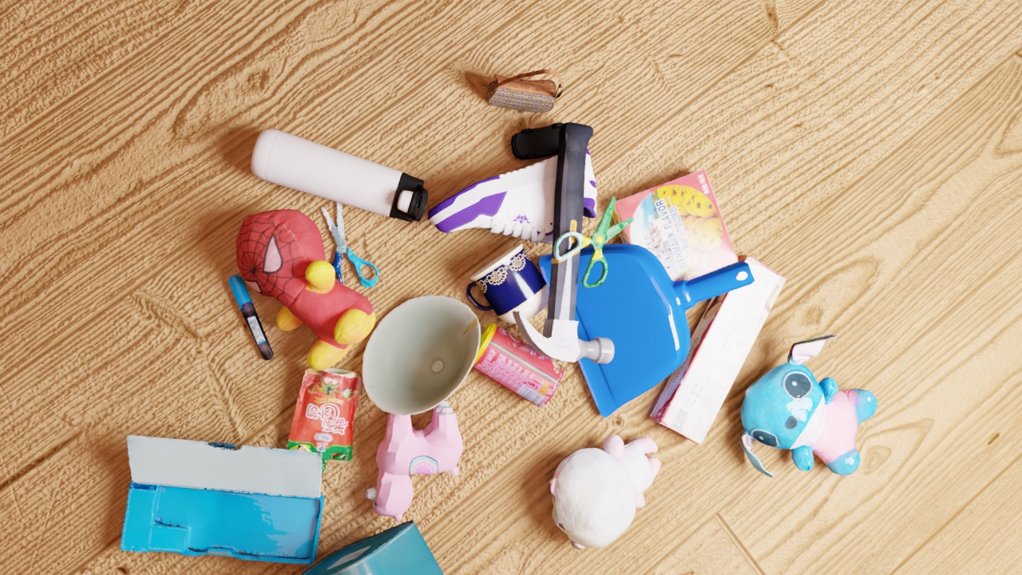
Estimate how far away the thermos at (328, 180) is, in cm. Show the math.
Opposite edges: (252, 150), (426, 203)
Real size across the line of sight ≈ 23.9 cm
Apparent size = √((426 − 252)² + (203 − 150)²) = 182 px
Focal length ≈ 730 px
Distance = focal length × real size / apparent size = 730 × 23.9 / 182 = 95.9 cm
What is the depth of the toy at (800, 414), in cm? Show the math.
Opposite edges: (808, 339), (808, 471)
Real size across the line of sight ≈ 18.7 cm
Apparent size = 471 − 339 = 132 px
Distance = focal length × real size / apparent size = 730 × 18.7 / 132 = 103.4 cm
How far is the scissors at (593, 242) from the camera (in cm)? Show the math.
Opposite edges: (632, 218), (583, 286)
Real size across the line of sight ≈ 10.8 cm
Apparent size = √((632 − 583)² + (286 − 218)²) = 84 px
Distance = focal length × real size / apparent size = 730 × 10.8 / 84 = 93.9 cm
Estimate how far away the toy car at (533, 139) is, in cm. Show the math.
Opposite edges: (511, 147), (559, 139)
Real size across the line of sight ≈ 6.9 cm
Apparent size = √((559 − 511)² + (147 − 139)²) = 49 px
Distance = focal length × real size / apparent size = 730 × 6.9 / 49 = 102.8 cm
